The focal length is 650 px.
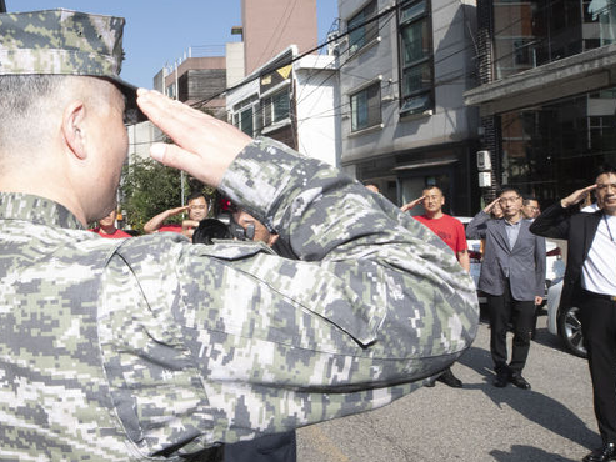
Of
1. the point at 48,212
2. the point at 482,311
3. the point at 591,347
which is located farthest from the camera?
the point at 482,311

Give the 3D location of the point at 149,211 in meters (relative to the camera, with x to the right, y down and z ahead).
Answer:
(-10.03, -1.23, 40.53)

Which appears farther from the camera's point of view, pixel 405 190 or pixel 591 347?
pixel 405 190

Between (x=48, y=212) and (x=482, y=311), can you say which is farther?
(x=482, y=311)

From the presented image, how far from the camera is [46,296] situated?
89 cm

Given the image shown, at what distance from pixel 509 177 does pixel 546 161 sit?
4.55 feet

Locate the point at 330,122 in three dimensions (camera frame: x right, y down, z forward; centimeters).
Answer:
(103, -512, 3150)

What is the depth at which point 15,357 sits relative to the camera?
0.89m

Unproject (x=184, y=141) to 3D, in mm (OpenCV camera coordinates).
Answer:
(-204, -147, 1065)

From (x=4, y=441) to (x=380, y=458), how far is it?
419 centimetres

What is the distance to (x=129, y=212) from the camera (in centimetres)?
4425

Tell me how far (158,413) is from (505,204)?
7.18m

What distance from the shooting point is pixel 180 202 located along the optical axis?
41502 mm

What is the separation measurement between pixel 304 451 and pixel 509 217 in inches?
157

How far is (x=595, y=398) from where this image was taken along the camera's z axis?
16.1 feet

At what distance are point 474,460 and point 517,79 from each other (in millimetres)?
13891

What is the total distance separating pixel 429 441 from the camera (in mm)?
5168

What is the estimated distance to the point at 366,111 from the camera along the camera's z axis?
1062 inches

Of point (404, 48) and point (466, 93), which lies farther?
point (404, 48)

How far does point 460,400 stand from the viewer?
649 cm

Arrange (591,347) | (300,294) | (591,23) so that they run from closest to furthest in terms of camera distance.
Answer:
(300,294) < (591,347) < (591,23)

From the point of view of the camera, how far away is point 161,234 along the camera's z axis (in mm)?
973

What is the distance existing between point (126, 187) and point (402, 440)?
4079 cm
